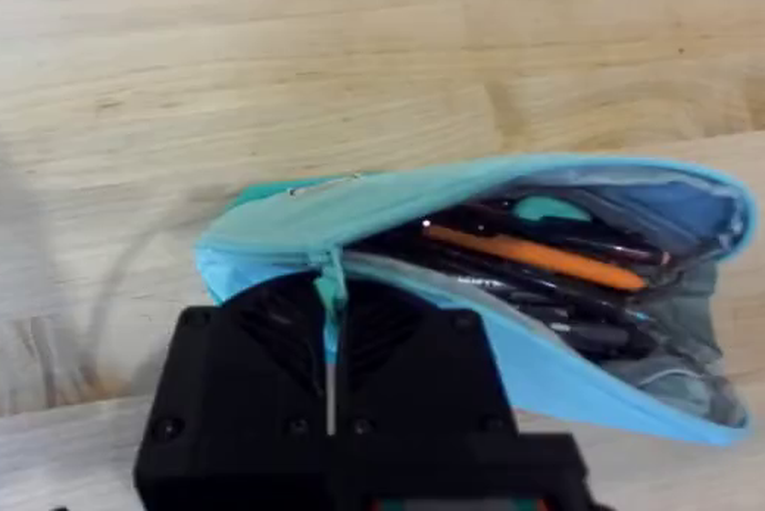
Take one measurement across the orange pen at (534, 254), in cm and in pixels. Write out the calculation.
Physical span ~ 10.6 cm
Edge pixels: (434, 227), (647, 285)
Span in the image = sqrt((647 - 434)**2 + (285 - 227)**2) = 221 px
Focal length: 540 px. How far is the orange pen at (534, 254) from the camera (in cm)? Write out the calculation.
Depth = focal length * physical span / span in the image = 540 * 10.6 / 221 = 25.9 cm
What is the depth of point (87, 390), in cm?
26.1
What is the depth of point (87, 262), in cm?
26.6
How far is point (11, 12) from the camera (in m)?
0.271
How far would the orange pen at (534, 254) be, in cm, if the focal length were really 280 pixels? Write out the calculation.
Depth = focal length * physical span / span in the image = 280 * 10.6 / 221 = 13.4 cm
